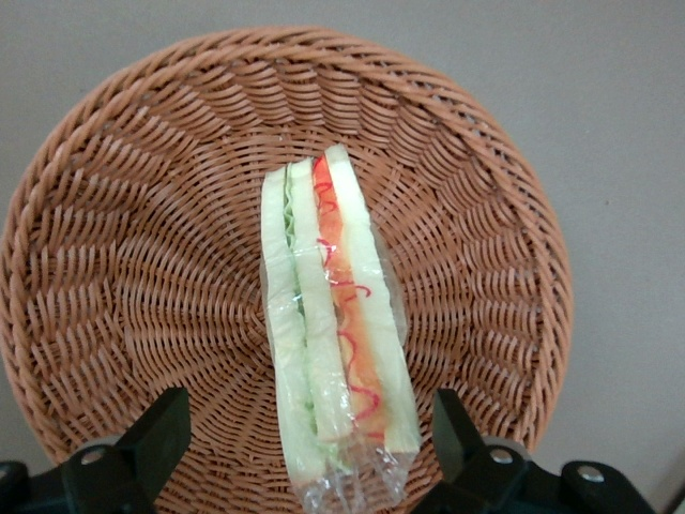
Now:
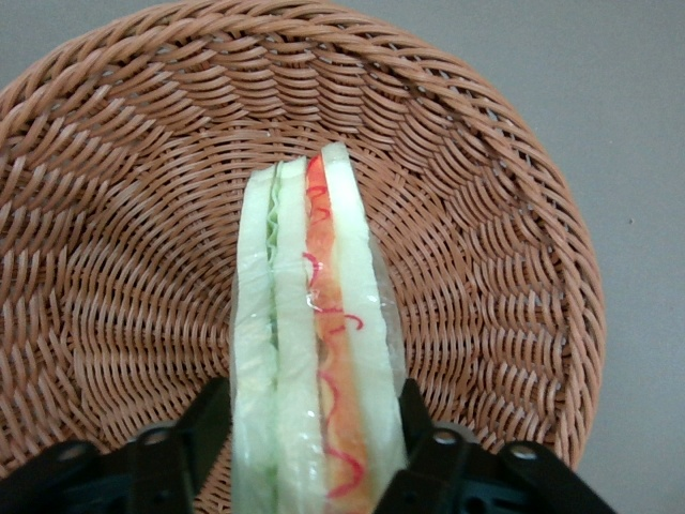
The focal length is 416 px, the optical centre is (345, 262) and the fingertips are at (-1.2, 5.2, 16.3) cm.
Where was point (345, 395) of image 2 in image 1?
[361, 346]
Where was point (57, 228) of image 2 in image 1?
[107, 225]
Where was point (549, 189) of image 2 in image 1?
[520, 180]
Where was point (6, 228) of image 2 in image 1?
[70, 227]
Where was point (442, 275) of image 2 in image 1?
[435, 256]
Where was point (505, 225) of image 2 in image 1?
[486, 211]
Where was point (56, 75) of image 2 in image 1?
[107, 101]
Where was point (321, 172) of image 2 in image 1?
[326, 171]
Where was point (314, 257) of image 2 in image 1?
[327, 242]
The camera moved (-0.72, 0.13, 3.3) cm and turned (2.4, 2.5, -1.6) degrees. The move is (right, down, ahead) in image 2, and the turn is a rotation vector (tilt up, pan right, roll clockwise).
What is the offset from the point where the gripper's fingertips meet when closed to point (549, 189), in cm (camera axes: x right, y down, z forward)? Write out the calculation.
Same point in image 1: (520, 180)
Lens distortion: small
Without the rotation = (520, 180) rotated by (-2.4, -2.5, 1.6) degrees = (500, 204)
Disparity in x = 500 - 549 = -49 px
Pixels from centre = 500 - 345 = 155 px
Depth = (focal length × move right - pixels from centre × move ahead) / disparity = (416 × (-0.72) - 155 × 3.3) / (-49) = (-299.52 - 511.5) / (-49) = -811.02 / (-49) = 16.6 cm
Right of the camera = (x - centre x) × depth / focal length = (549 - 345) × 16.6 / 416 = 8.1 cm
Down from the camera = (y - centre y) × depth / focal length = (189 - 262) × 16.6 / 416 = -2.9 cm
From the fingertips = (right, down, depth) - fingertips = (8.1, -2.9, 16.6) - (-1.2, 5.2, 16.3) = (9.3, -8.1, 0.3) cm
Between the fingers? no
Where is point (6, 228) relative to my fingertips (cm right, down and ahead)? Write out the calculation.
Same point in image 1: (70, 227)
Lens distortion: small
Without the rotation = (70, 227) rotated by (-2.4, -2.5, 1.6) degrees = (45, 236)
Disparity in x = 45 - 6 = 39 px
Pixels from centre = 45 - 345 = -300 px
Depth = (focal length × move right - pixels from centre × move ahead) / disparity = (416 × (-0.72) - (-300) × 3.3) / 39 = (-299.52 - (-990)) / 39 = 690.48 / 39 = 17.7 cm
Right of the camera = (x - centre x) × depth / focal length = (6 - 345) × 17.7 / 416 = -14.4 cm
Down from the camera = (y - centre y) × depth / focal length = (228 - 262) × 17.7 / 416 = -1.4 cm
From the fingertips = (right, down, depth) - fingertips = (-14.4, -1.4, 17.7) - (-1.2, 5.2, 16.3) = (-13.2, -6.6, 1.4) cm
Between the fingers? no
